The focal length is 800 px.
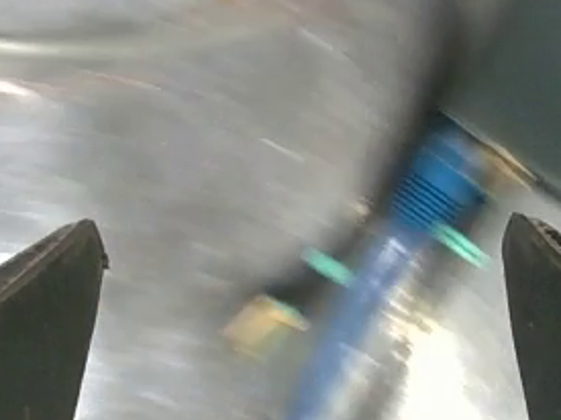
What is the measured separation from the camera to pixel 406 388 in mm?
269

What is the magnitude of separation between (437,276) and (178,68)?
11.0 cm

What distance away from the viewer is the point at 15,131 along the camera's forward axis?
0.817 ft

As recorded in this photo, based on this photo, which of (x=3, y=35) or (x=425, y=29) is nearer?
(x=3, y=35)

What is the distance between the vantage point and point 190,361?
0.258 meters

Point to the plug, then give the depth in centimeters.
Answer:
[431,184], 26.9 centimeters

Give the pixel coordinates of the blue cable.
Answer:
(331, 374)

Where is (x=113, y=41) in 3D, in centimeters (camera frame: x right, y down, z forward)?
(-5.3, -5.4, 25.3)

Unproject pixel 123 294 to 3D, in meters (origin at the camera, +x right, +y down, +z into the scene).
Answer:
(-0.049, 0.026, 0.255)

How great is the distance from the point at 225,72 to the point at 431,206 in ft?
0.269

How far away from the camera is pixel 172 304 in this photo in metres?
0.257

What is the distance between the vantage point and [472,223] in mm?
272

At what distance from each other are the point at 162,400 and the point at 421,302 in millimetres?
89

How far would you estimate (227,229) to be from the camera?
0.259 m

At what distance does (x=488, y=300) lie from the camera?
0.895 feet

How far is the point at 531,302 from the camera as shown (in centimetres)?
13.2

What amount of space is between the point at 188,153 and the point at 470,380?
12.1cm

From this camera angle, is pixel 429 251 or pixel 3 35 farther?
pixel 429 251
